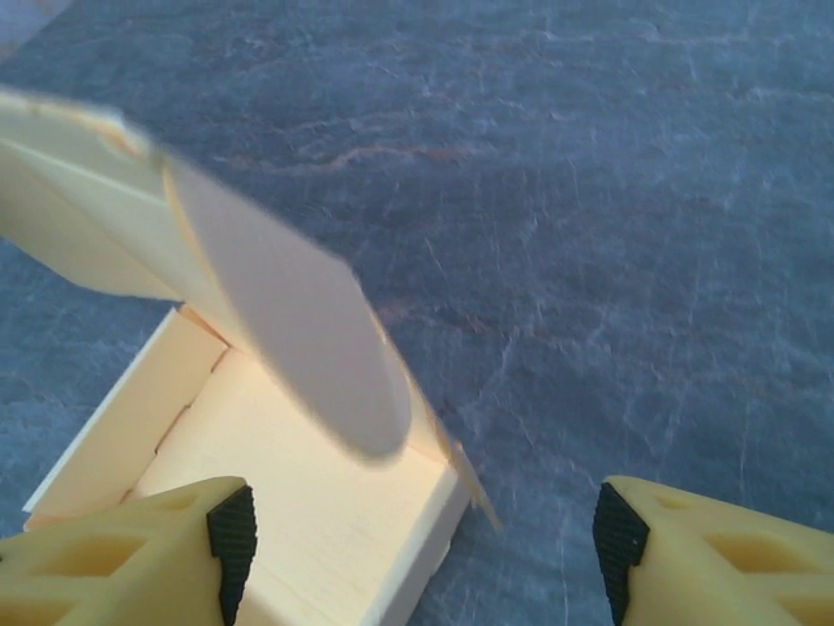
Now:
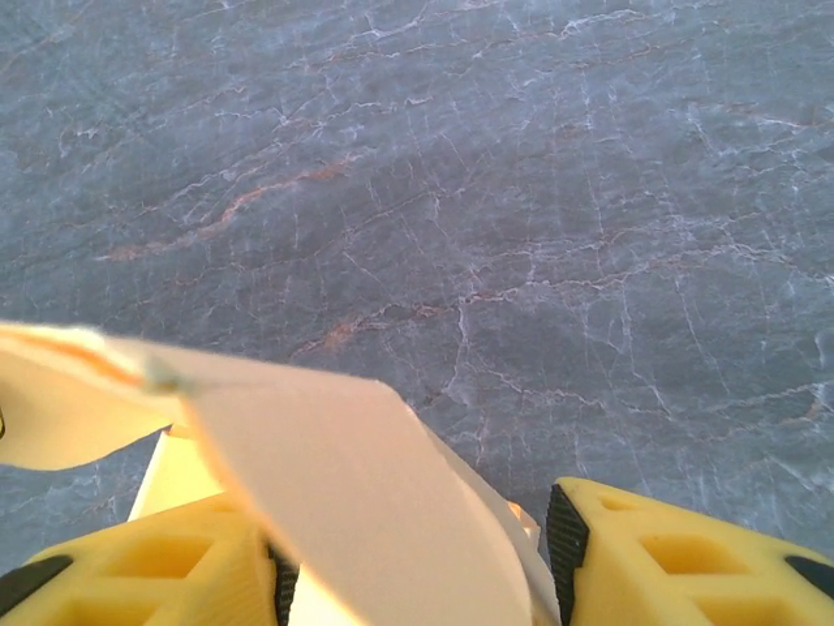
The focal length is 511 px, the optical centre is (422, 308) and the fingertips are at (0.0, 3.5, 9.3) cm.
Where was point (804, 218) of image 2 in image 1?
out of view
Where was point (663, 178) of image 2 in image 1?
[784, 291]
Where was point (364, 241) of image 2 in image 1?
[448, 235]
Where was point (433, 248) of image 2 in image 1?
[511, 268]
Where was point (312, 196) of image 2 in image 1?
[419, 172]
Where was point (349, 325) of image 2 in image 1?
[401, 309]
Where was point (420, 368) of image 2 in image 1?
[447, 379]
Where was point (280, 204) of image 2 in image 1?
[388, 169]
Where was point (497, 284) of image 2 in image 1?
[557, 330]
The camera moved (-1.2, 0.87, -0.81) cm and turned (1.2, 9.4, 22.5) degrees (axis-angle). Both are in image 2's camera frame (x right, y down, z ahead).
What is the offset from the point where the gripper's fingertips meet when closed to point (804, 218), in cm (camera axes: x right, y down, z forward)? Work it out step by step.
Match in image 1: out of view, so can't triangulate
Depth by eye ≈ 20.5 cm
Right of the camera ≈ 15.5 cm
Down from the camera ≈ -3.7 cm
From the fingertips = (right, down, depth) - fingertips = (15.5, -3.7, 20.5) - (0.0, 3.5, 9.3) = (15.5, -7.2, 11.2) cm
Between the fingers? no
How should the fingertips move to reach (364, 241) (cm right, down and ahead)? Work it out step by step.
Match in image 1: (448, 235)
Lens distortion: small
With the camera's turn undone = (448, 235) rotated by (-1.2, -9.4, -22.5) degrees = (338, 257)
Shift in x = 338 - 364 = -26 px
Pixels from centre = 338 - 422 = -84 px
Depth = (focal length * move right - pixels from centre * move ahead) / shift = (511 * (-1.2) - (-84) * (-0.81)) / (-26) = (-613.2 - 68.04) / (-26) = -681.24 / (-26) = 26.2 cm
Right of the camera = (x - centre x) * depth / focal length = (364 - 422) * 26.2 / 511 = -3.0 cm
Down from the camera = (y - centre y) * depth / focal length = (241 - 308) * 26.2 / 511 = -3.4 cm
From the fingertips = (right, down, depth) - fingertips = (-3.0, -3.4, 26.2) - (0.0, 3.5, 9.3) = (-3.0, -6.9, 16.9) cm
Between the fingers? no
